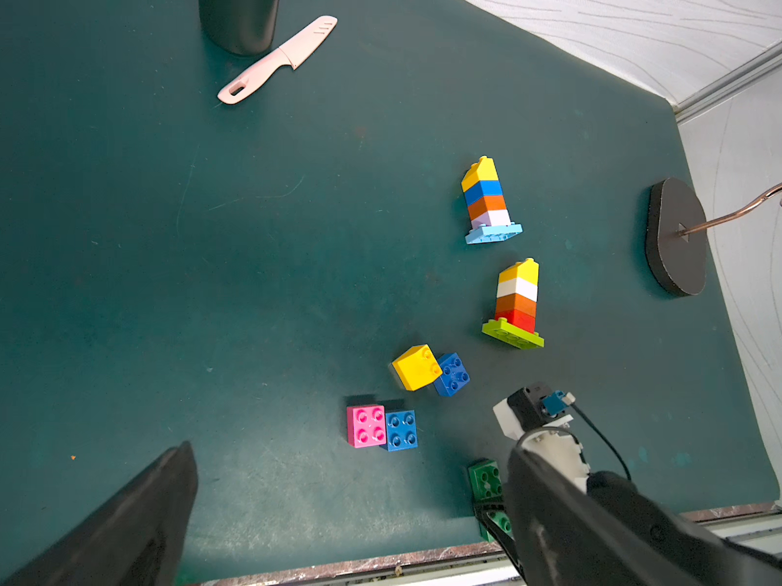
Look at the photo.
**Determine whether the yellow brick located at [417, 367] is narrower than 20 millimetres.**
No.

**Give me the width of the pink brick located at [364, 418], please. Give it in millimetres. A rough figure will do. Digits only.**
36

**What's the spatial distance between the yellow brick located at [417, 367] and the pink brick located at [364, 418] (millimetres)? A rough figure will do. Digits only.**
68

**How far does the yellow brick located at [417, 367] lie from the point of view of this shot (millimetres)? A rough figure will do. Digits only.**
321

